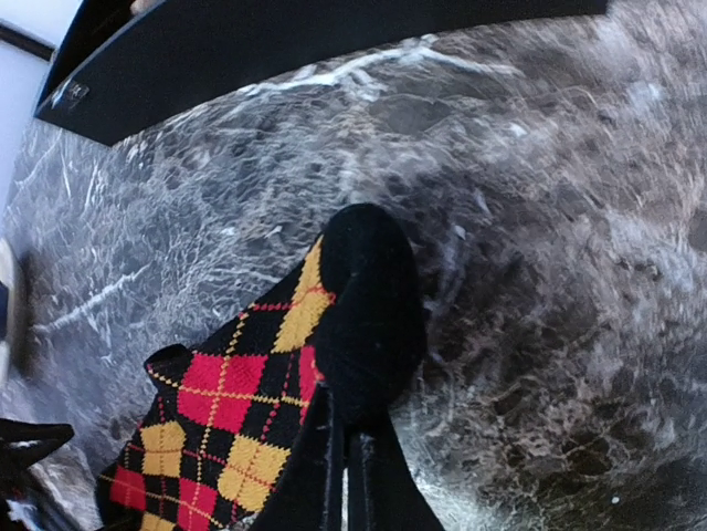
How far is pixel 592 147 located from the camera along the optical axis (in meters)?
0.110

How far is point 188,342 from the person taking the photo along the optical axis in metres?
0.185

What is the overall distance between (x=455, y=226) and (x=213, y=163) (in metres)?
0.136

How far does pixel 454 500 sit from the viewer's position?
0.114 meters

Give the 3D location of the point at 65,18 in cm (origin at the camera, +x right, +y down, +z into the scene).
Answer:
(-50.8, -45.5, 46.0)

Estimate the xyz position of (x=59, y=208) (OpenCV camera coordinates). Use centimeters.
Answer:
(-29.3, -6.0, 31.3)

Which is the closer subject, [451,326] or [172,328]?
[451,326]

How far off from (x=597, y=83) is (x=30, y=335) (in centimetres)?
51.6

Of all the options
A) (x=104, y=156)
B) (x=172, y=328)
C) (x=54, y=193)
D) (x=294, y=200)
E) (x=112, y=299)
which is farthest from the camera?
(x=54, y=193)

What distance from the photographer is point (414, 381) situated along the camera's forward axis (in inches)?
5.09

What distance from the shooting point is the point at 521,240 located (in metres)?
0.119

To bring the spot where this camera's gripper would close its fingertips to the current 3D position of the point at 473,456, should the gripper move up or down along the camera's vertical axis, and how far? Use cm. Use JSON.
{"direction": "down", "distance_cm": 3.6}

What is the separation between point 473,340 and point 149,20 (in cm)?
19.1

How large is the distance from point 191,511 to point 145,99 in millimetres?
242

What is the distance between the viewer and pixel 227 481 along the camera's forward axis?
0.148 m

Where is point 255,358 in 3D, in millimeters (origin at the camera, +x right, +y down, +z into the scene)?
(-35, 37, 145)

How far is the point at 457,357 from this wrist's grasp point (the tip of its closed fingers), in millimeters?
58

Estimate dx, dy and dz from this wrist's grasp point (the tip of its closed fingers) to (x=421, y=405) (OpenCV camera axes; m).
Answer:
(0.027, 0.019, 0.046)

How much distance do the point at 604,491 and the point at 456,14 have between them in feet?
0.622

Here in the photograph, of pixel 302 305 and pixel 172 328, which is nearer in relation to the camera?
pixel 302 305

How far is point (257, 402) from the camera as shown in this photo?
0.466ft

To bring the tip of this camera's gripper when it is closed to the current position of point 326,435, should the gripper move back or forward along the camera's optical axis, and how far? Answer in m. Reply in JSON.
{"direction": "back", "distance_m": 0.022}

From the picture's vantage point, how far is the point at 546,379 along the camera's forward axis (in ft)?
0.355

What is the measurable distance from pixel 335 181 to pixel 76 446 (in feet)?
1.002

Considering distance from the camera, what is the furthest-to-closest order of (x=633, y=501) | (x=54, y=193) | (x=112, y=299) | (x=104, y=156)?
(x=54, y=193) > (x=104, y=156) > (x=112, y=299) > (x=633, y=501)

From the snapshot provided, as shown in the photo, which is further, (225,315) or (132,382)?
(132,382)

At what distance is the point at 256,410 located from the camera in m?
0.142
